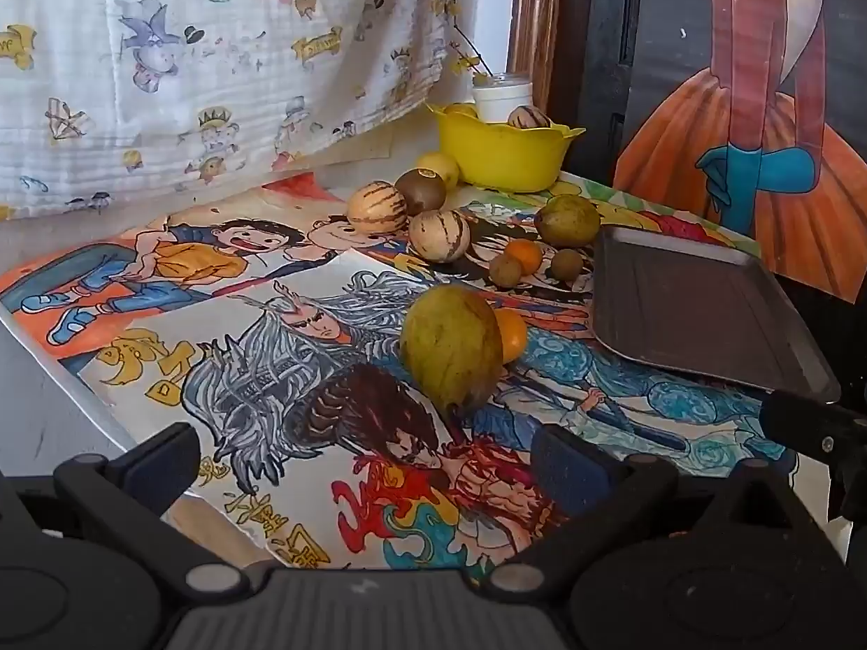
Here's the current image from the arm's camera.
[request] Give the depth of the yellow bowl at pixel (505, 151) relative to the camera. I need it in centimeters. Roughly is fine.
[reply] 61 centimeters
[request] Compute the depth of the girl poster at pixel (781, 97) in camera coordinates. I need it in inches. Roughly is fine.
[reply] 26 inches
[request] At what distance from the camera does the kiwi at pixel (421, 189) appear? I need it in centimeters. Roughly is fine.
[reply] 52 centimeters
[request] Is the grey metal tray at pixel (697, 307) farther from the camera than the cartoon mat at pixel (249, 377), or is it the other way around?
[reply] The grey metal tray
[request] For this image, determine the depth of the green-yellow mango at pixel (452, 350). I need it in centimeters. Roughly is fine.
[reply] 24 centimeters
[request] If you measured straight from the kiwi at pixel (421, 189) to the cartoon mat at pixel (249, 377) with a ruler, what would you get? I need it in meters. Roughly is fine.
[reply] 0.33 meters
